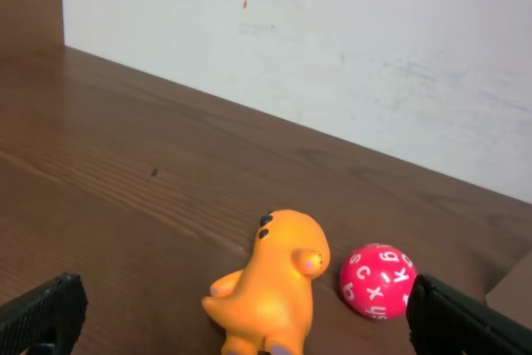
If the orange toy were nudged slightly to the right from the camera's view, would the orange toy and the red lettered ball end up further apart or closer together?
closer together

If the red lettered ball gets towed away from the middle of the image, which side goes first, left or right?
right

